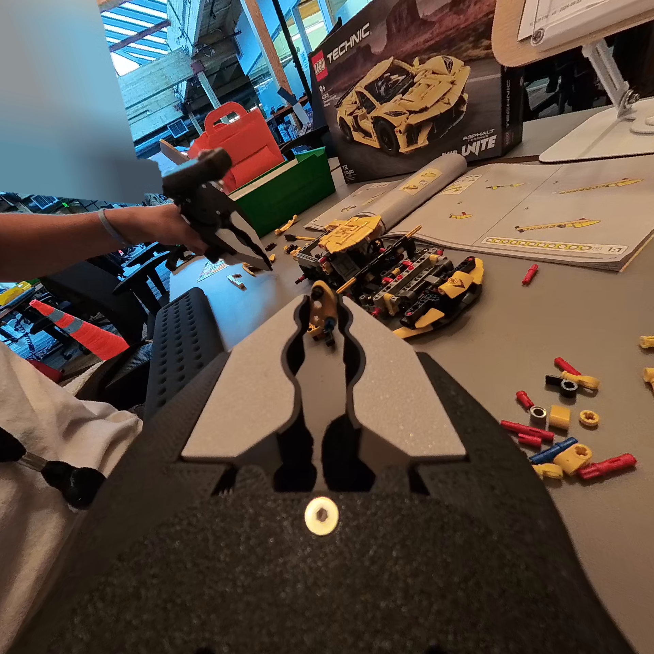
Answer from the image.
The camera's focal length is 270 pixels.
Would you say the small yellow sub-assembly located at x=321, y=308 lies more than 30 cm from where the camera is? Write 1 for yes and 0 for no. 0
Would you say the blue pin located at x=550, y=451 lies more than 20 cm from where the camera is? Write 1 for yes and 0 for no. 0
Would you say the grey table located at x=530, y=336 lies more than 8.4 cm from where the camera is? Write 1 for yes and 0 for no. 1
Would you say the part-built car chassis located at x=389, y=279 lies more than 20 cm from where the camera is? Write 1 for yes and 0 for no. 1
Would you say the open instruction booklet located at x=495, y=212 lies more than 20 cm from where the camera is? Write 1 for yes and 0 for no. 1
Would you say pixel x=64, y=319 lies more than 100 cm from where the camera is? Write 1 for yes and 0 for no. 1
